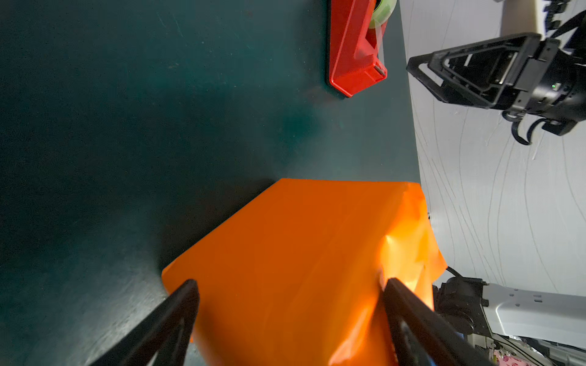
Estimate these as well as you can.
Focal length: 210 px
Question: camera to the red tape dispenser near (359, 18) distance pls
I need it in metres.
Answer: Roughly 0.266 m

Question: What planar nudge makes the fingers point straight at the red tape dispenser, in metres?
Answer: Right 0.090 m / up 0.142 m

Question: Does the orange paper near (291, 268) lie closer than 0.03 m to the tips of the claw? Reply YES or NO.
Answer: YES

